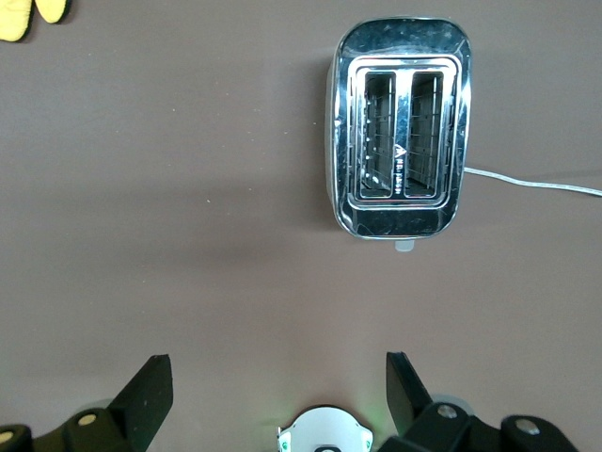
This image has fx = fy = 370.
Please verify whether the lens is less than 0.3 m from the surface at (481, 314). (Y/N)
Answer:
N.
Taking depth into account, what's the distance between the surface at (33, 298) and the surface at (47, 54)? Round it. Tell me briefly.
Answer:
Straight line: 0.42 m.
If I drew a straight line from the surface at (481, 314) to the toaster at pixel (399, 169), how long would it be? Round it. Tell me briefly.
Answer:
Estimated: 0.40 m.
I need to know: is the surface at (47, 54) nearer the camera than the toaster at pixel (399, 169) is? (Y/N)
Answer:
N.
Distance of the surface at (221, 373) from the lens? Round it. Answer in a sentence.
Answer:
I'd say 0.71 m.
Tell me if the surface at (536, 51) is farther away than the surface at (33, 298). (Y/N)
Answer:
N.
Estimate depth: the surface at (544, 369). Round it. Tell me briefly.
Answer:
0.70 m.
